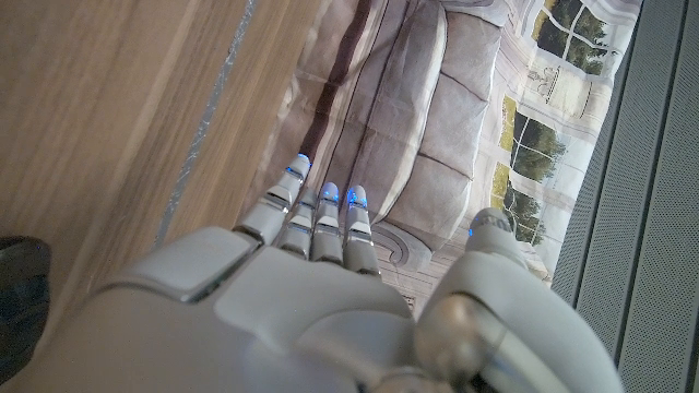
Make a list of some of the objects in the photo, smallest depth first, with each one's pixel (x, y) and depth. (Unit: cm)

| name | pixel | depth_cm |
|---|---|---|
| printed fabric sheet | [445, 112] | 54.4 |
| gray perforated panel | [604, 294] | 108.3 |
| gray perforated panel | [567, 275] | 120.8 |

